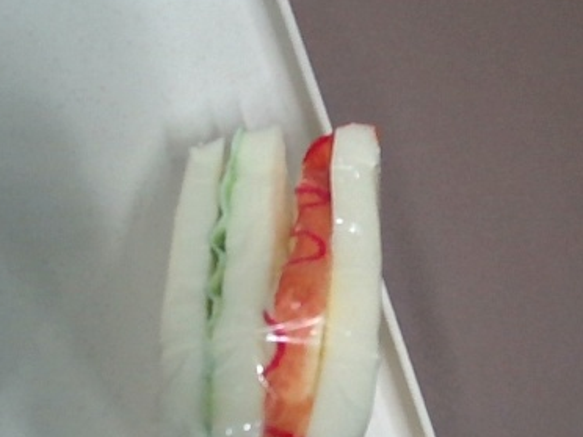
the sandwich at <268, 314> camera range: 12 cm.
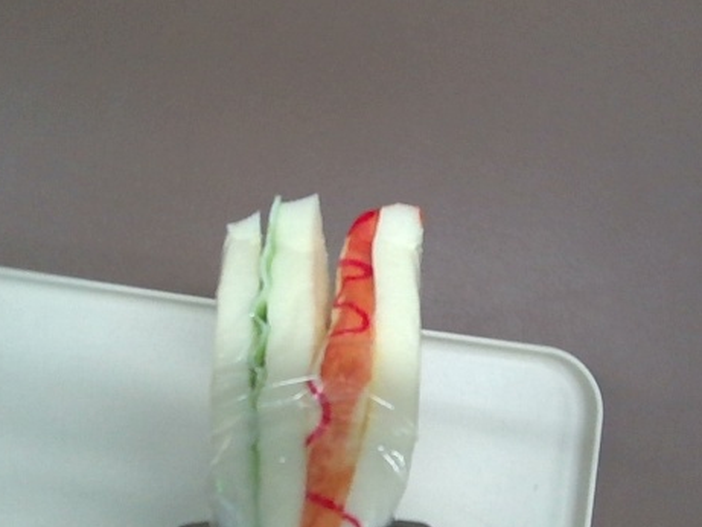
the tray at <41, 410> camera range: 32 cm.
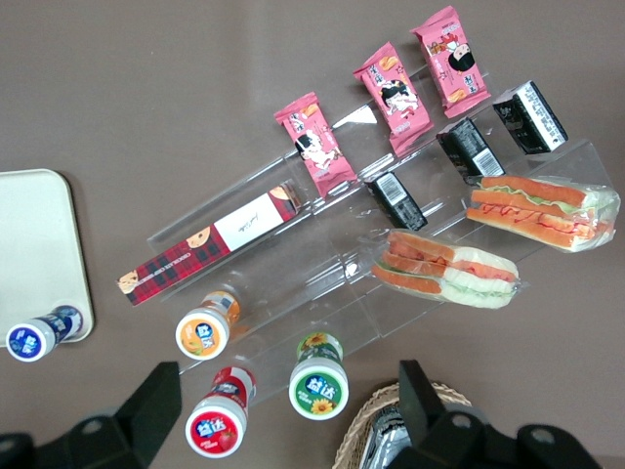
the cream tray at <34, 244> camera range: 57 cm.
